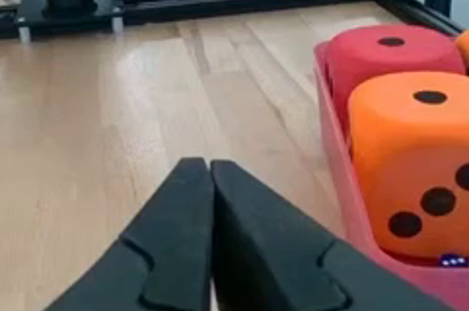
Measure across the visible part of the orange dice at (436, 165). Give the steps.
Actual size ≈ 9.9 cm
Opposite edges: (430, 73), (442, 253)
Size in pixels = √((442 - 430)² + (253 - 73)²) = 180 px
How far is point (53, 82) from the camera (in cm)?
60.5
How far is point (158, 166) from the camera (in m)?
0.450
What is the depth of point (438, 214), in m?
0.323
